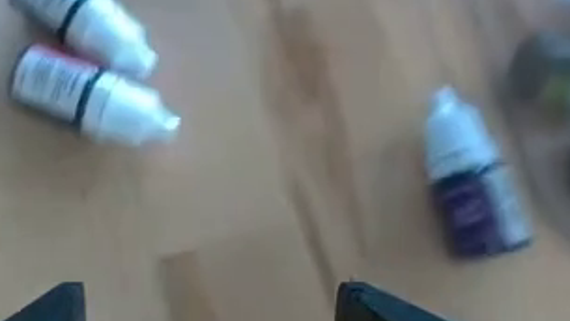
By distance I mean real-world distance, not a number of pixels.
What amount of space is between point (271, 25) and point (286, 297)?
0.276ft

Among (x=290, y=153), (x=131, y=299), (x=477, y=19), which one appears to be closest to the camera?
(x=131, y=299)

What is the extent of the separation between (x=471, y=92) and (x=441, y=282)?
0.059 meters

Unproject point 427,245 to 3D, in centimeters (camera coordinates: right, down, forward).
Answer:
(3.9, 2.4, 18.1)

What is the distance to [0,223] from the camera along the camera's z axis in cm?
16.2

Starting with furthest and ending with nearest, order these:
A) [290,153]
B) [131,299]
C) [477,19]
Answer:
[477,19]
[290,153]
[131,299]

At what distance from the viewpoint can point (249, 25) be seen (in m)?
0.194

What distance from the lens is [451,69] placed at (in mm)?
200

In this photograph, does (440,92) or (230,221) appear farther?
(440,92)

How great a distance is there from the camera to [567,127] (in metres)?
0.200

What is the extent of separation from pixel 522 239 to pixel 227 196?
0.078 meters

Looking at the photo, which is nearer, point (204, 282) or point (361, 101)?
point (204, 282)

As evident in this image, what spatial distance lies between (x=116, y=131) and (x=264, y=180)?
0.147ft

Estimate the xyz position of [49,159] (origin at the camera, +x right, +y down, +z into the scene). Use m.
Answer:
(-0.069, -0.001, 0.170)

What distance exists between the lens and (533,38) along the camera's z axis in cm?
20.8

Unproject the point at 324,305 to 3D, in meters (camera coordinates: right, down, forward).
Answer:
(0.010, 0.040, 0.171)

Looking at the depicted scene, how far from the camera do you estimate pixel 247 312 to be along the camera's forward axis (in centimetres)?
16.7

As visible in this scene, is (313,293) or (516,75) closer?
(313,293)

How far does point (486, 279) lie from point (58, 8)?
5.62 inches

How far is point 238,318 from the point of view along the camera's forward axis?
16.6 centimetres

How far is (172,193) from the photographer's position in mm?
174

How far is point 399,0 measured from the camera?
0.205m
